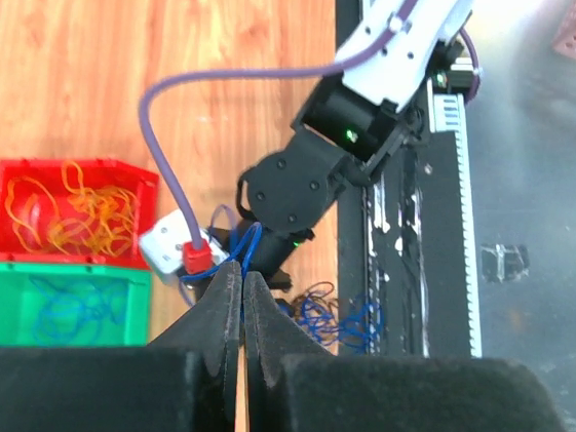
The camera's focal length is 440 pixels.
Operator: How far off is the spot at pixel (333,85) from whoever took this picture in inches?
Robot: 13.5 in
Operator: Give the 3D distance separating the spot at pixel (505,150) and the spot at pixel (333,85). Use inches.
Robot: 13.9 in
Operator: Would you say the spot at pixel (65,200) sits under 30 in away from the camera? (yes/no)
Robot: yes
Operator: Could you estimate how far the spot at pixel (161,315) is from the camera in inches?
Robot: 20.8 in
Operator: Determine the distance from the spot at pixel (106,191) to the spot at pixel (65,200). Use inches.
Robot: 2.2 in
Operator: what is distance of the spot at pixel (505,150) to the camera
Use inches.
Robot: 23.6 in
